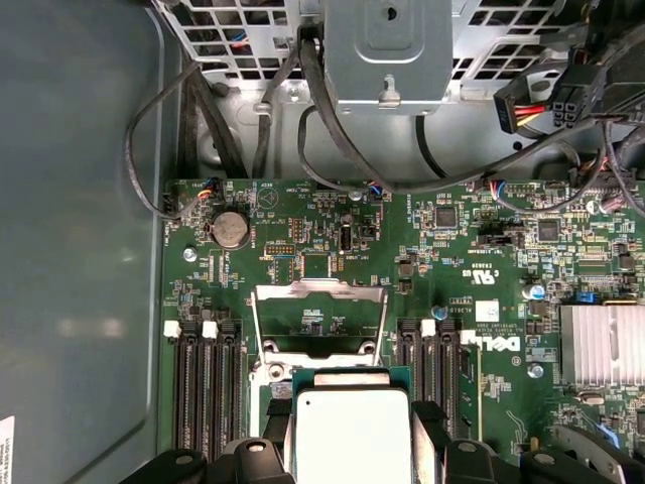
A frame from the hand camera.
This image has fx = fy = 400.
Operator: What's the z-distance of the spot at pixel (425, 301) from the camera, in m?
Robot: 0.225 metres.
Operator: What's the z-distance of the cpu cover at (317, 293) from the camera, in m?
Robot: 0.227 metres.
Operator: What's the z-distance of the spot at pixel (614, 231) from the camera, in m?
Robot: 0.225 metres.
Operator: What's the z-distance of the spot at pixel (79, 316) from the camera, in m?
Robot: 0.158 metres.
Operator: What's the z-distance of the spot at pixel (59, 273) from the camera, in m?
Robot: 0.147 metres.
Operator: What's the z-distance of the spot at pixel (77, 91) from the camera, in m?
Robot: 0.155 metres.
